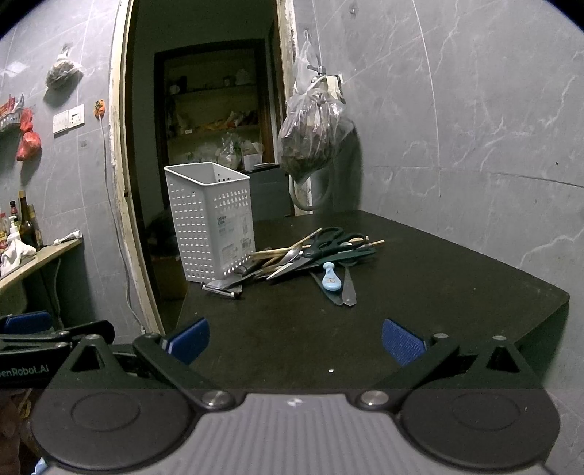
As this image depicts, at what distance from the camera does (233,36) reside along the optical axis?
5.708 feet

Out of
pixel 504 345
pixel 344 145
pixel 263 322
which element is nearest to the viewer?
pixel 504 345

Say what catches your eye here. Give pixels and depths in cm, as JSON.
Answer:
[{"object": "light-blue-handled utensil", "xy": [331, 280], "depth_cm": 33.0}, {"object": "desk", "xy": [438, 292], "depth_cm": 29.6}, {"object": "white perforated holder", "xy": [210, 219], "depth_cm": 33.9}]

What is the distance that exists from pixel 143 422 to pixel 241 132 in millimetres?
2347

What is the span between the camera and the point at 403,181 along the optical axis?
1.992 ft

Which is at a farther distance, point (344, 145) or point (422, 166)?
point (344, 145)

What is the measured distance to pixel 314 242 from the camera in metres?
0.44

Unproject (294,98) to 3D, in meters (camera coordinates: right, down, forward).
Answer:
(-0.004, -0.477, 0.738)

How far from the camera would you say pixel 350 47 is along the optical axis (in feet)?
2.20

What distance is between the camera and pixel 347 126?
2.423 feet

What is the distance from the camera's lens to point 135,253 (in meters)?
0.97

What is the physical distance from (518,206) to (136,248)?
1199 millimetres

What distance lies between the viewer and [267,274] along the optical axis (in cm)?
38.1

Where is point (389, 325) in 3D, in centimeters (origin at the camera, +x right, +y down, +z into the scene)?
(4.5, 3.5, 12.0)

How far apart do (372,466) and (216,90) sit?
2.46m

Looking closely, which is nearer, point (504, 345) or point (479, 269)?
point (504, 345)

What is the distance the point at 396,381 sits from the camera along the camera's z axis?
0.199 ft

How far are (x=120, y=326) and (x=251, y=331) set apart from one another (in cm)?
109.5
